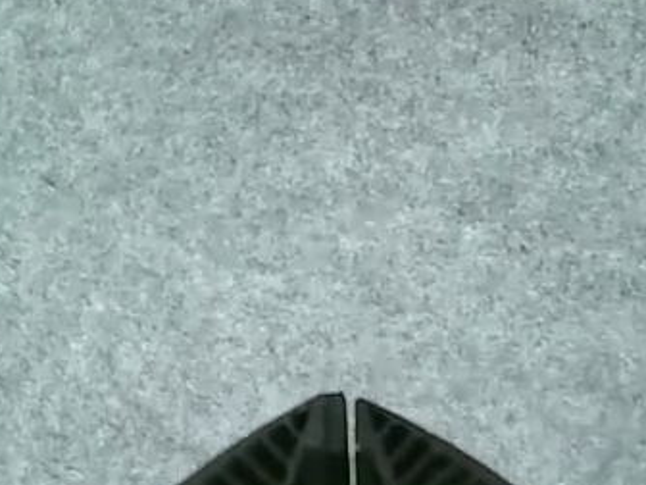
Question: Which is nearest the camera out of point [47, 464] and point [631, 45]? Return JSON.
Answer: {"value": "point [631, 45]"}

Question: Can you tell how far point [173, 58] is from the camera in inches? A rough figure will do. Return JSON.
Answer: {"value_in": 12}

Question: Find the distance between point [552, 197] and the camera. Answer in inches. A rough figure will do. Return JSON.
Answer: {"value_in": 10}

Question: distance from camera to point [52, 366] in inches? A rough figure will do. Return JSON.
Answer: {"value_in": 12}

